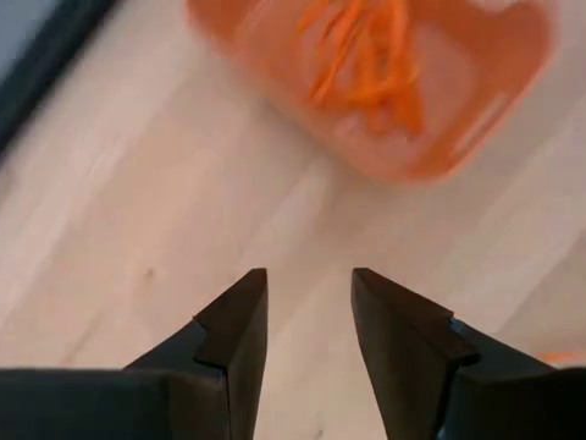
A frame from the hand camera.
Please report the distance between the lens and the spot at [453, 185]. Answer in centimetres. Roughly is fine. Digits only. 23
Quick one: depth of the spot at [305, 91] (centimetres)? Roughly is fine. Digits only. 23
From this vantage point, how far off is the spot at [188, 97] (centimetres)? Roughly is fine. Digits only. 24
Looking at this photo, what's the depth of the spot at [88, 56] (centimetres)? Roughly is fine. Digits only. 24
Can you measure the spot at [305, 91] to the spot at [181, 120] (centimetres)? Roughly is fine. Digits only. 8
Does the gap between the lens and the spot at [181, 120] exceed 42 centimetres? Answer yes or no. No
